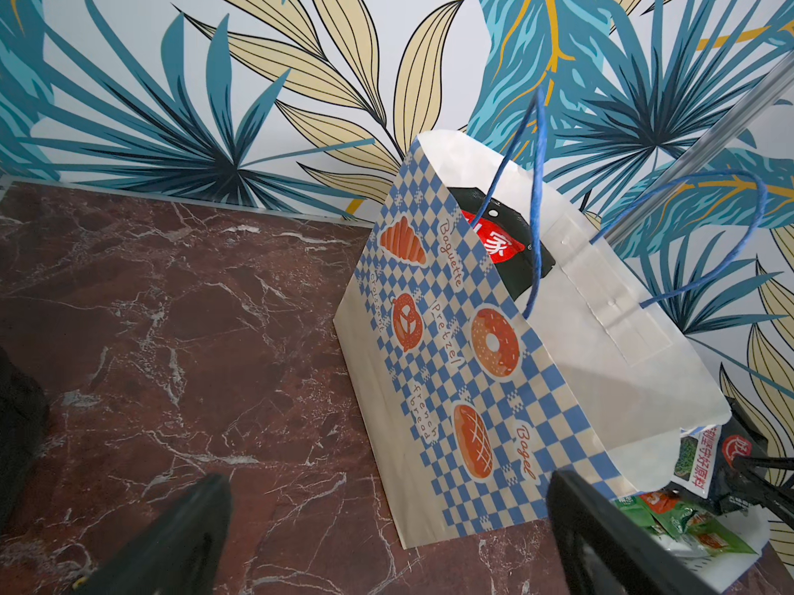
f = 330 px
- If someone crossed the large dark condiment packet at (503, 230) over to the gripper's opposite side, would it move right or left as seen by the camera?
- Left
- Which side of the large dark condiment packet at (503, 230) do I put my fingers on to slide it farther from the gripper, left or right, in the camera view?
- Left
